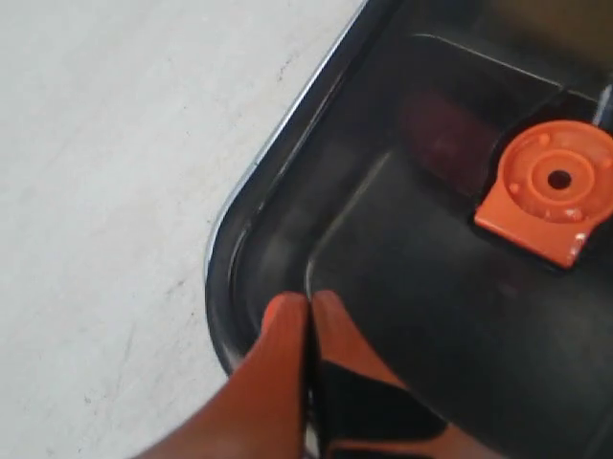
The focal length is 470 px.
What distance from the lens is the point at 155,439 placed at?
18.8cm

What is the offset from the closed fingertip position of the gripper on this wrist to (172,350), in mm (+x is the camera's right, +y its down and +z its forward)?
(-56, 27, 77)

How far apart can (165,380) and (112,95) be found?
143 millimetres

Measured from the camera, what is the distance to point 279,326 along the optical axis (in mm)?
98

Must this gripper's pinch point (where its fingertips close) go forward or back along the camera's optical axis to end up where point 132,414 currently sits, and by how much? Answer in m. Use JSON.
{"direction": "forward", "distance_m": 0.074}

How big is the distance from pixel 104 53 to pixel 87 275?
119 mm

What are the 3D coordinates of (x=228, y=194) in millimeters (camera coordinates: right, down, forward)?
(-34, -6, 208)

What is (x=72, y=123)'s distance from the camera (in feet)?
0.806

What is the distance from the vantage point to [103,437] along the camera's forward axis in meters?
0.195

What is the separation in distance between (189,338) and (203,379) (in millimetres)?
18

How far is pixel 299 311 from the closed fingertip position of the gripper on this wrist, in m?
0.017

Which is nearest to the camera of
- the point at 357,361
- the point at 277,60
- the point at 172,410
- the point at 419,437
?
the point at 419,437

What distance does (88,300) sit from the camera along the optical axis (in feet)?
0.702

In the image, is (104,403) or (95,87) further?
(95,87)

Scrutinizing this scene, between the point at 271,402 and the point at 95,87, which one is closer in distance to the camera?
the point at 271,402

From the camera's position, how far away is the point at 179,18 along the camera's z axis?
9.61 inches

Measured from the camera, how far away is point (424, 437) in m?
0.062

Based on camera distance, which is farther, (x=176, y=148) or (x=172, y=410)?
(x=176, y=148)

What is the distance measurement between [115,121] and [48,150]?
0.132 ft

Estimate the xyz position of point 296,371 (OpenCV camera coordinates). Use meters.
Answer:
(-0.002, 0.028, 0.082)

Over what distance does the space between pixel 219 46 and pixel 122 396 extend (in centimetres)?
16.5

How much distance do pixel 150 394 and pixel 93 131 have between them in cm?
13.1

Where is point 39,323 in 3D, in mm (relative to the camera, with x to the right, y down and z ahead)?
(-121, 53, 218)

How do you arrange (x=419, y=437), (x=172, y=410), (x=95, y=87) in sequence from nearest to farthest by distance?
(x=419, y=437), (x=172, y=410), (x=95, y=87)

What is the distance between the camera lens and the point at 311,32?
0.716 feet

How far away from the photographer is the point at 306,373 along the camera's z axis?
0.094 metres

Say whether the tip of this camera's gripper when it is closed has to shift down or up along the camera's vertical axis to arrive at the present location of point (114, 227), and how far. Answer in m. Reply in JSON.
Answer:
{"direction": "up", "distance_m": 0.023}
